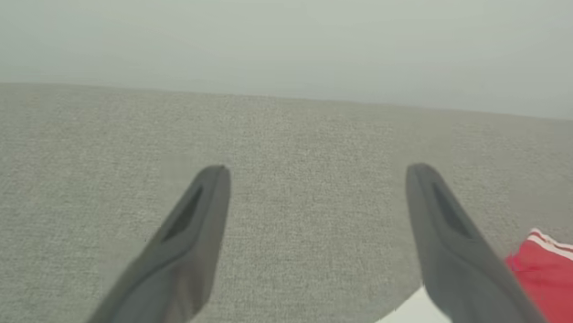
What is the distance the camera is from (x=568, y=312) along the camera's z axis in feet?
0.768

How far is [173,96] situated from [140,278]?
396 mm

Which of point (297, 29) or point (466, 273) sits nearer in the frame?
point (466, 273)

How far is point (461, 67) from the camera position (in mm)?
603

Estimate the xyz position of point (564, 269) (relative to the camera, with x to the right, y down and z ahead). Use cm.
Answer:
(16.8, 6.6, 25.7)

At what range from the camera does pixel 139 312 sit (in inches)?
2.76

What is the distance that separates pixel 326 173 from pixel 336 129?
74mm

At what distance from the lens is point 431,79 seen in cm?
61.4

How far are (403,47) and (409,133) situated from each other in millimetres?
233

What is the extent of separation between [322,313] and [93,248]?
0.436ft

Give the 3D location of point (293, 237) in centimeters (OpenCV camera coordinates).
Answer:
(0.5, 4.6, 27.6)

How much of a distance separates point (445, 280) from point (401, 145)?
1.023 feet

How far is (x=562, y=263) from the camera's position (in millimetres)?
260

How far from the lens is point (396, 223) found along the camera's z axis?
292mm

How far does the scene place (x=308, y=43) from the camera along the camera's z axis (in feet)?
1.917

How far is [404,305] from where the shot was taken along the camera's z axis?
0.784 ft

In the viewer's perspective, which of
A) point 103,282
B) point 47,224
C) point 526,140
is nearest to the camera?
point 103,282

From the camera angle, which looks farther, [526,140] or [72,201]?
[526,140]

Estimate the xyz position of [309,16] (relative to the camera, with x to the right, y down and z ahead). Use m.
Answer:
(0.029, -0.184, 0.565)

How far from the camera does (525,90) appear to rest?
0.624m

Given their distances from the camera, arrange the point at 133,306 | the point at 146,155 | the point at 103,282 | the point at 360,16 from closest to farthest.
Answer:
the point at 133,306 → the point at 103,282 → the point at 146,155 → the point at 360,16

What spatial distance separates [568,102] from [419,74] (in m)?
0.246

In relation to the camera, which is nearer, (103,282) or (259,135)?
(103,282)
